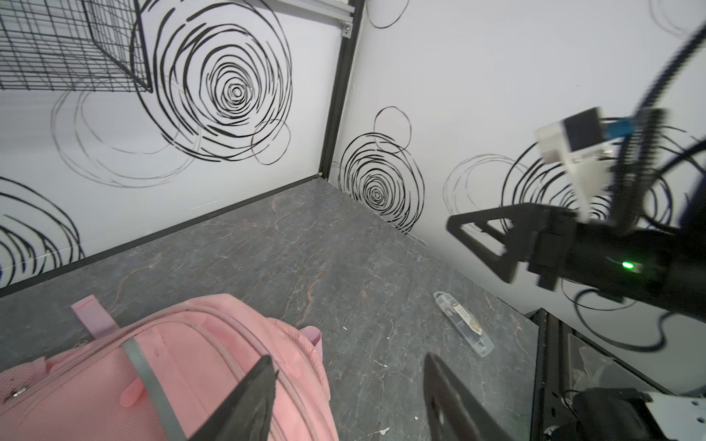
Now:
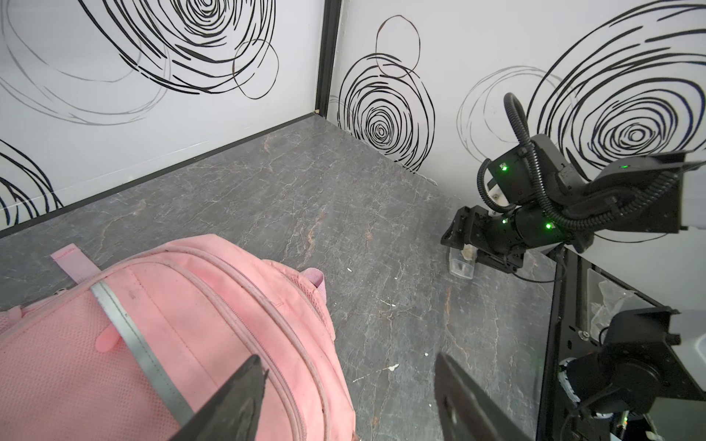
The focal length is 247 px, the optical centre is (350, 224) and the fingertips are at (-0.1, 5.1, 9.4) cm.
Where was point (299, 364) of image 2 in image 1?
[300, 423]
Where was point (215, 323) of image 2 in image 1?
[228, 381]
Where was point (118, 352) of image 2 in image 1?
[139, 408]
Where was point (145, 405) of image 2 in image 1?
out of view
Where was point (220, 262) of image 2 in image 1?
[233, 321]
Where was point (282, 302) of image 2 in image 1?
[284, 361]
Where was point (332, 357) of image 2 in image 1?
[328, 417]
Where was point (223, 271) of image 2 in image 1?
[235, 330]
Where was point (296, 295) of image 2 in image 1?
[297, 354]
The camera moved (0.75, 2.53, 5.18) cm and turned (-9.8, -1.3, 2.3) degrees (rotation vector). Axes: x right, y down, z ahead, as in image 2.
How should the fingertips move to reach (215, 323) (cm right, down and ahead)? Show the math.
In image 1: (228, 381)
Lens distortion: small
Without the rotation = (228, 381) rotated by (9.8, 1.3, -2.3) degrees = (250, 330)
Disparity in x = 250 - 215 = 35 px
Pixels from centre = 250 - 350 = -100 px
Depth = (focal length * move right - pixels from centre * move ahead) / disparity = (247 * 0.75 - (-100) * 5.18) / 35 = (185.25 - (-518)) / 35 = 703.25 / 35 = 20.1 cm
Right of the camera ≈ -11.1 cm
Down from the camera ≈ 7.5 cm
From the fingertips = (right, down, depth) - fingertips = (-11.1, 7.5, 20.1) - (-0.1, 5.1, 9.4) = (-11.0, 2.4, 10.7) cm
If I closed now, would that point be between the fingertips? no
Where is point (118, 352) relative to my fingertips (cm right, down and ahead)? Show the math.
In image 1: (139, 408)
Lens distortion: small
Without the rotation = (139, 408) rotated by (9.8, 1.3, -2.3) degrees = (175, 354)
Disparity in x = 175 - 118 = 57 px
Pixels from centre = 175 - 350 = -175 px
Depth = (focal length * move right - pixels from centre * move ahead) / disparity = (247 * 0.75 - (-175) * 5.18) / 57 = (185.25 - (-906.5)) / 57 = 1091.75 / 57 = 19.2 cm
Right of the camera ≈ -18.1 cm
Down from the camera ≈ 9.3 cm
From the fingertips = (right, down, depth) - fingertips = (-18.1, 9.3, 19.2) - (-0.1, 5.1, 9.4) = (-18.0, 4.2, 9.8) cm
If I closed now, would that point be between the fingertips? no
